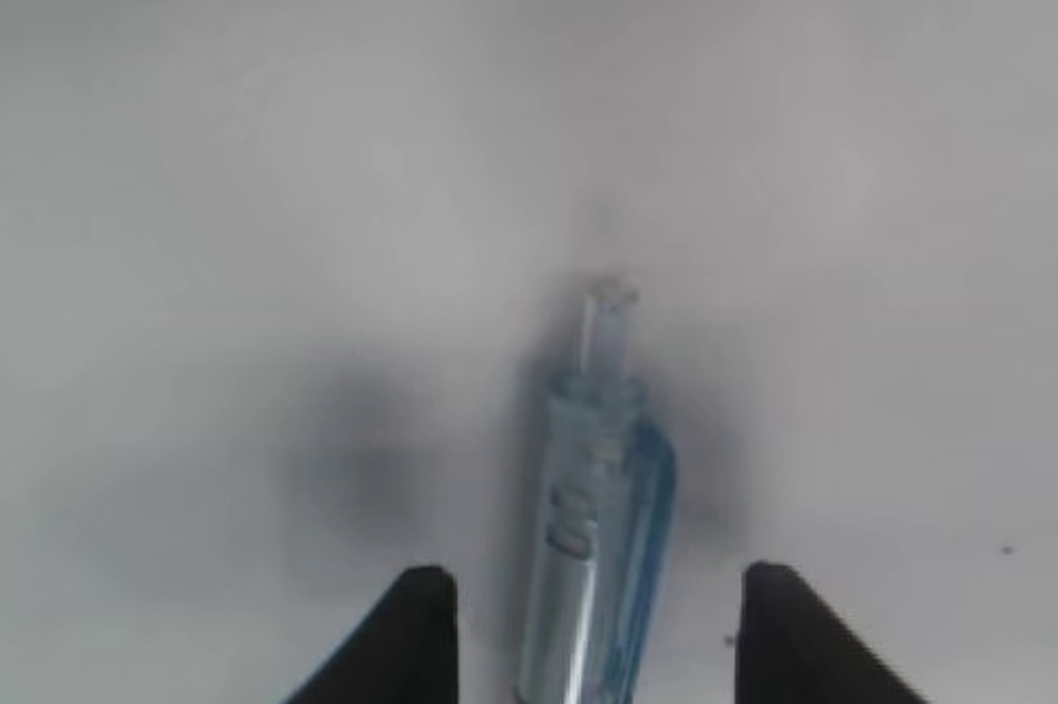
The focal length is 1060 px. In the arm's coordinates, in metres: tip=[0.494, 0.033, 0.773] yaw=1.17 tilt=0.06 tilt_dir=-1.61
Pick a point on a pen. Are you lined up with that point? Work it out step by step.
Pen: pixel (608, 486)
Going straight down, the gripper lands at: (600, 611)
Gap right in the image ≈ 0.001 m
Gap up in the image ≈ 0.017 m
Image right, in the arm's axes = (cos(yaw), sin(yaw)) = (cos(1.17), sin(1.17)) = (0.390, 0.921)
Image up, in the arm's axes = (-sin(yaw), cos(yaw)) = (-0.921, 0.390)
Move = gap right * image right + gap up * image up = 0.001 * (0.390, 0.921) + 0.017 * (-0.921, 0.390) = (-0.015, 0.008) m
Target = tip + move = (0.494, 0.033) + (-0.015, 0.008) = (0.479, 0.041) m
Distance to move = sqrt((-0.015)^2 + 0.008^2) = 0.017 m
Lined up (within 0.02 m)? 0.017 < 0.02, so yes
